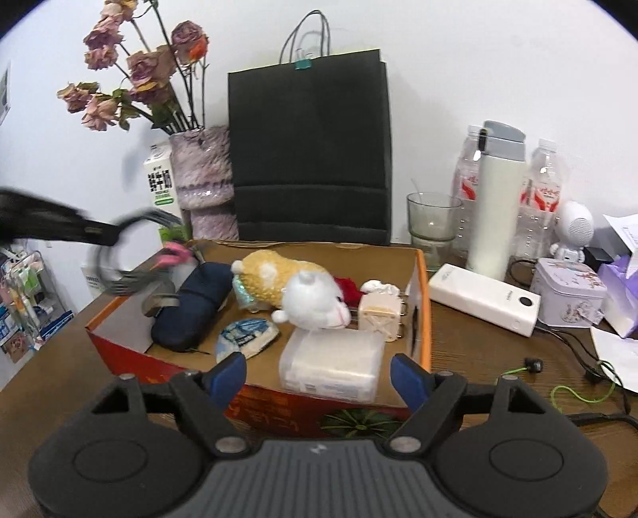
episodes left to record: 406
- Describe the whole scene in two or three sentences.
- A dark wooden table against a white wall holds an open cardboard box with a plush toy, a navy case and a clear plastic container inside. Behind it are a vase of dusty pink flowers, a black paper bag, a glass, a white flask and plastic bottles, with a white box, a small tin and cables to the right. Black gripper parts fill the bottom edge of the view.
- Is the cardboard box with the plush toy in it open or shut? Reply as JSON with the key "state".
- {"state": "open"}
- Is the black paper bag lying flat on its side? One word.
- No
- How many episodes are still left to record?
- 406 episodes
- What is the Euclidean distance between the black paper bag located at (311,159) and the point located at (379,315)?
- 9.9in
